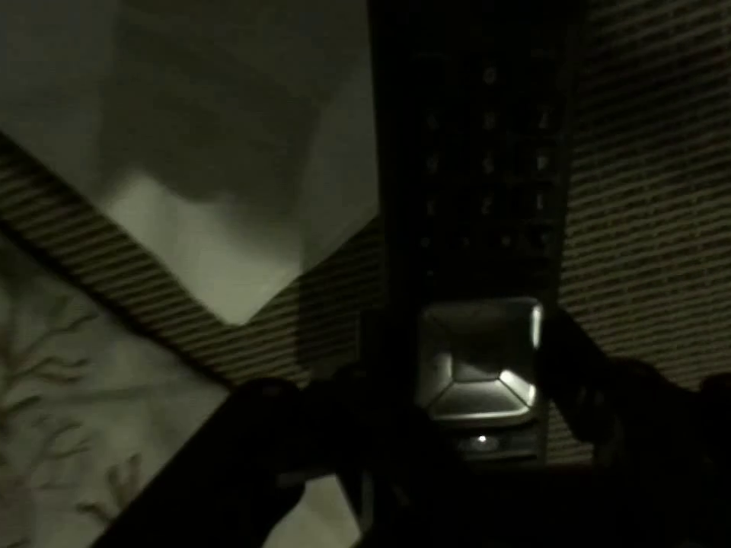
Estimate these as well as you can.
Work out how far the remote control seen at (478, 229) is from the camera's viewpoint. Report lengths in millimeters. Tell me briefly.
Looking through the camera, the remote control seen at (478, 229) is about 141 mm away.
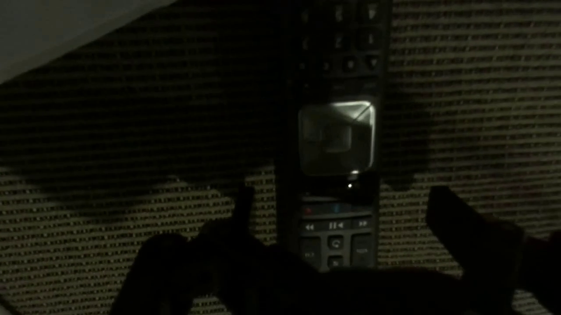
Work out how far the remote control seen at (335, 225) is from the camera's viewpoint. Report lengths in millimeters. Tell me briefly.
Looking through the camera, the remote control seen at (335, 225) is about 156 mm away.
